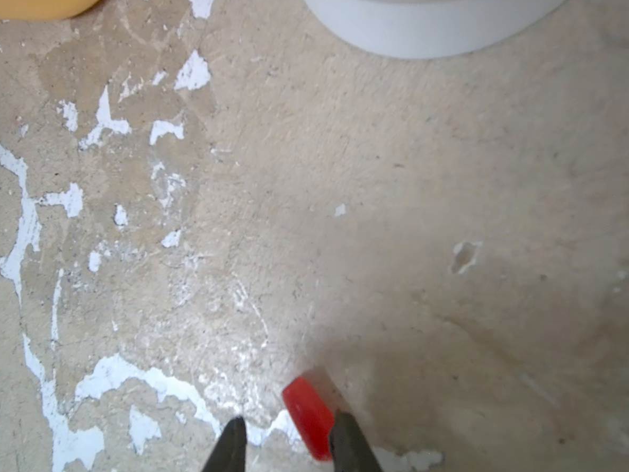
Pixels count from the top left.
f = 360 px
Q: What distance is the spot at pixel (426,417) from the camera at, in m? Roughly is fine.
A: The camera is 0.11 meters from the spot at pixel (426,417).
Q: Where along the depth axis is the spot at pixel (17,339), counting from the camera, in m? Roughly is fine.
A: Somewhere near 0.15 meters.
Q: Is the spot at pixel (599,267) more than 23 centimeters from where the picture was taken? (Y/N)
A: N
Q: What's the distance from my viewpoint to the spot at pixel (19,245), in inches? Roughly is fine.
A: Looks like 6 inches.
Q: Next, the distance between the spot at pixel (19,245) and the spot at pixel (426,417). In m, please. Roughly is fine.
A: The distance is about 0.18 meters.
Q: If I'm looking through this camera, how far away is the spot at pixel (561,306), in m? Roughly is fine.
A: That's 0.10 meters.
